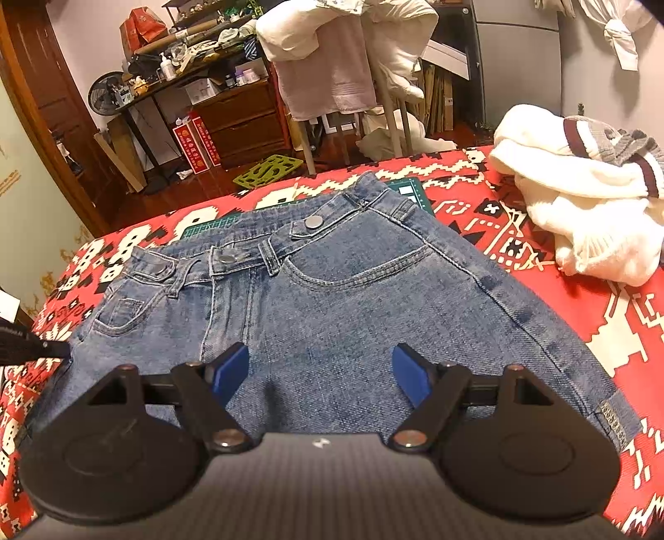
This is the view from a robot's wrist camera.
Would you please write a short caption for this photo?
A robot gripper reaches toward a denim garment spread on a red patterned cloth in a cluttered room.
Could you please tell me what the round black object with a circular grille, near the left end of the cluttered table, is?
It is a small electric fan.
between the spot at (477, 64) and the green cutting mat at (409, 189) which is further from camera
spot at (477, 64)
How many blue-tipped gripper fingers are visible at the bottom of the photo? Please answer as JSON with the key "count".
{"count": 2}
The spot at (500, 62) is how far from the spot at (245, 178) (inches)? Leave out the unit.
57.4
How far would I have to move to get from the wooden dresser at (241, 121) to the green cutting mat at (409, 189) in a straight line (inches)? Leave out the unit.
65.3
